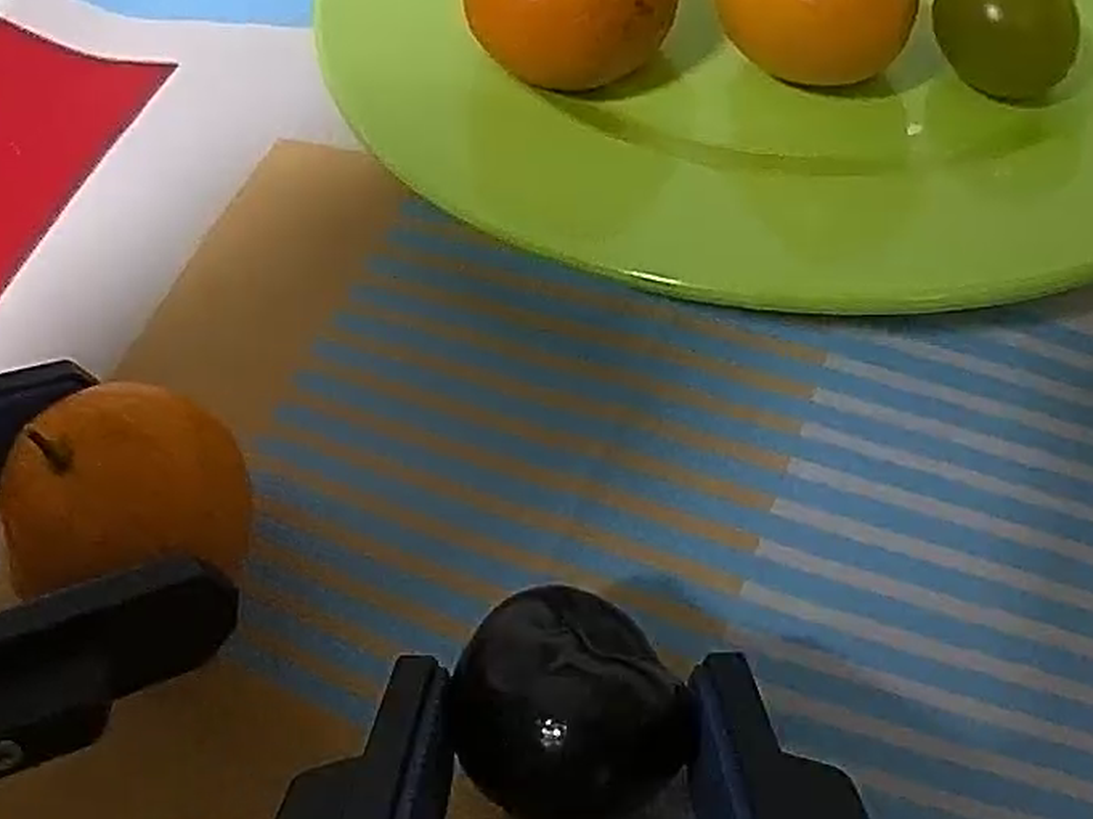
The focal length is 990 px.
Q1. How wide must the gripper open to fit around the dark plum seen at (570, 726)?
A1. 2.9 cm

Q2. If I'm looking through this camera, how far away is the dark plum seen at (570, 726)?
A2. 10.5 cm

